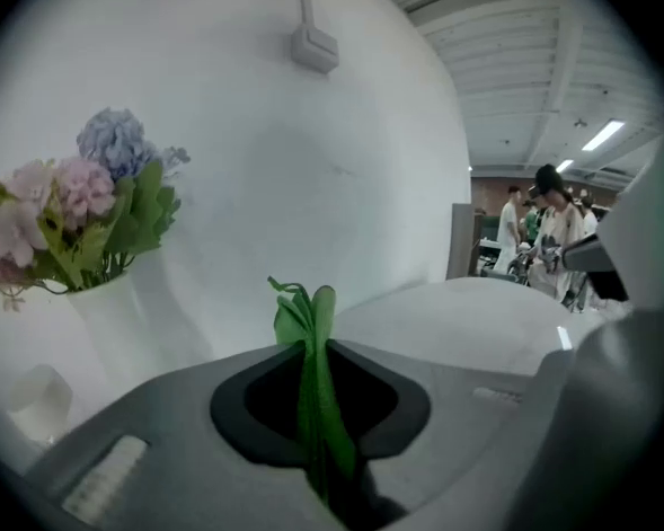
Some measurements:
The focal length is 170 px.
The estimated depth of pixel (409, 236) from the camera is 21.8 inches.
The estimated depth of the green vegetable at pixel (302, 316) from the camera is 4.4 inches.
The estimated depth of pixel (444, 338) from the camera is 11.1 inches.
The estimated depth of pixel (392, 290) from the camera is 21.1 inches.
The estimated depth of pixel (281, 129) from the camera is 8.5 inches.
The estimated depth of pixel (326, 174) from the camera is 11.4 inches.
